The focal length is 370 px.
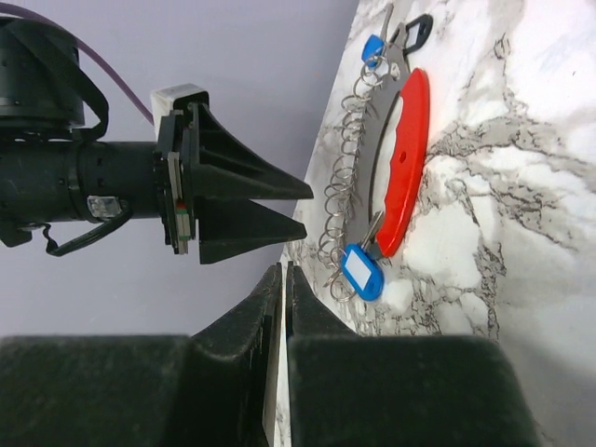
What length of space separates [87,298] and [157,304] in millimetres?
87

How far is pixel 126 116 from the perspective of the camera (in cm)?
40.7

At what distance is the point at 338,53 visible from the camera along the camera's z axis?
42.6 centimetres

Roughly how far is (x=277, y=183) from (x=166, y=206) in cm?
7.3

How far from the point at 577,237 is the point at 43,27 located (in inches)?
11.55

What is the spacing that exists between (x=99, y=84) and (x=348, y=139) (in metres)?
0.28

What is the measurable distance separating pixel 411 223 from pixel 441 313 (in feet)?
0.18

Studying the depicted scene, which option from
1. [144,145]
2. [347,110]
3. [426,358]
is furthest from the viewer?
[347,110]

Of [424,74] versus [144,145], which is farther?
[144,145]

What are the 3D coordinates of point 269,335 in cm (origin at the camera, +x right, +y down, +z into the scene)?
(-0.7, 2.5, 8.3)

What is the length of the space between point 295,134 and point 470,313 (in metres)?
0.34

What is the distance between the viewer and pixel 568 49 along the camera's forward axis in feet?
0.44

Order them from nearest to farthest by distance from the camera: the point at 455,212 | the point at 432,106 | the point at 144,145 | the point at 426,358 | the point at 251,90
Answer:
the point at 426,358
the point at 455,212
the point at 432,106
the point at 144,145
the point at 251,90

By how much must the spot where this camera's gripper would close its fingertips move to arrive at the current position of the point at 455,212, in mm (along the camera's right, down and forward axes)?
(79, -26, 23)

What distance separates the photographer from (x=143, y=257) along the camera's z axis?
1.512 ft

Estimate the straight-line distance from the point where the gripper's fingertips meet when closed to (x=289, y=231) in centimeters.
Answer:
12.4

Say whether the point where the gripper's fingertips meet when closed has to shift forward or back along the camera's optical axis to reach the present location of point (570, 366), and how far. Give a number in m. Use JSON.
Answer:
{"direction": "back", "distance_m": 0.040}

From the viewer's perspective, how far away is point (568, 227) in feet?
0.39

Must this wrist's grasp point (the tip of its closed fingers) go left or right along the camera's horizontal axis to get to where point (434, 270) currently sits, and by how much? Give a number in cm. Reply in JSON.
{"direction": "right", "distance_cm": 7.1}

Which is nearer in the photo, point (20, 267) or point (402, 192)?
point (402, 192)

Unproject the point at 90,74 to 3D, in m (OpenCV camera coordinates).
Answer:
(-0.224, -0.161, 0.387)

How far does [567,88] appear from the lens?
0.13 metres

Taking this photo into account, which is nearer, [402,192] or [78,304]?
[402,192]

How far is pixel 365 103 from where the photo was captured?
0.984ft

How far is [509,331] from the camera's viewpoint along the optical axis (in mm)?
131

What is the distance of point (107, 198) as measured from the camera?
228 millimetres

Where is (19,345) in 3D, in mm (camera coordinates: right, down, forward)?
(-26, 11, 34)
